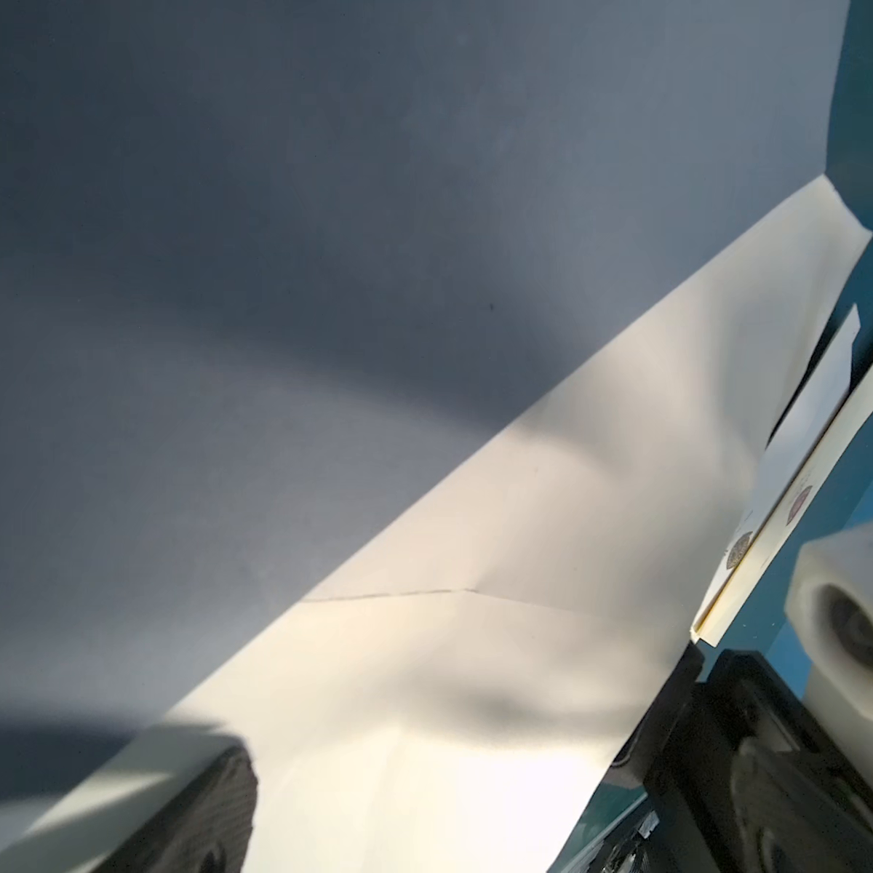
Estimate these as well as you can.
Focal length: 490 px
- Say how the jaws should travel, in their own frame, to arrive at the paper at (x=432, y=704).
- Left by 17 mm; down by 23 mm; forward by 28 mm
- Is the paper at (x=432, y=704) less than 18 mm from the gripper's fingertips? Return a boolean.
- False
